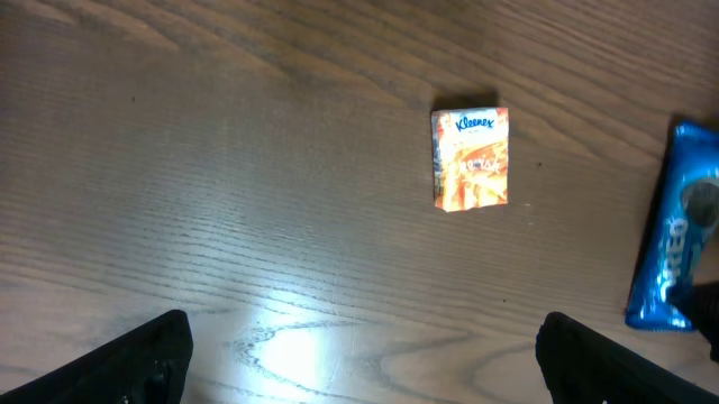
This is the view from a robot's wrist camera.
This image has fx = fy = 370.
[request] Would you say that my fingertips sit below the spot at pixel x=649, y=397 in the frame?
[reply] No.
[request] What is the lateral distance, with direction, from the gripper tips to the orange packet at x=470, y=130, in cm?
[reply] About 7.8 centimetres right.
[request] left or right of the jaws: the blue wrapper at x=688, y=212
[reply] From what I can see, right.
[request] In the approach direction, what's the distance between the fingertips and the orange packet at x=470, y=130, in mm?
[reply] Roughly 187 millimetres ahead of the tips.
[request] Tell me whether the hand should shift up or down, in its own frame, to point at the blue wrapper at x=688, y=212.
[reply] Shift down.
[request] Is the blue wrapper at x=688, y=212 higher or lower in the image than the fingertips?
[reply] The blue wrapper at x=688, y=212 is higher in the image.
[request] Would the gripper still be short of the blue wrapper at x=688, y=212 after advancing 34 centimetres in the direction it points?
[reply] no
